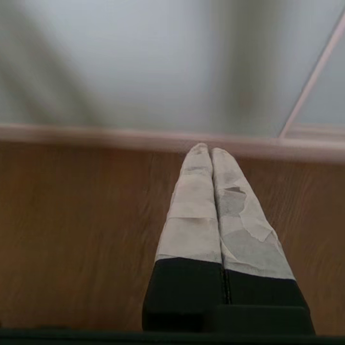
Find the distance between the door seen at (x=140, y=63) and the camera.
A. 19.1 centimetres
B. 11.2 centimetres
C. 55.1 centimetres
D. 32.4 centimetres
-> C
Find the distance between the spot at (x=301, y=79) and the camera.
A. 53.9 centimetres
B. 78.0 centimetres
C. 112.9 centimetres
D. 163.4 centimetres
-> A
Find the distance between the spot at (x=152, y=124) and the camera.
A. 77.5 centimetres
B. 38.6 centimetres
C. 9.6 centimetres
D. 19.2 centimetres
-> A
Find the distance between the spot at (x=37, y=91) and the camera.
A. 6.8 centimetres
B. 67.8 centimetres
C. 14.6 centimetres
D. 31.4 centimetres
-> B
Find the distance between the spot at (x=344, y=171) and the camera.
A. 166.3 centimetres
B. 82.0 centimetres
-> B
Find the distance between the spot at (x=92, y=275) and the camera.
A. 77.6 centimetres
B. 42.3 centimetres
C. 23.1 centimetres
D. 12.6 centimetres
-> A
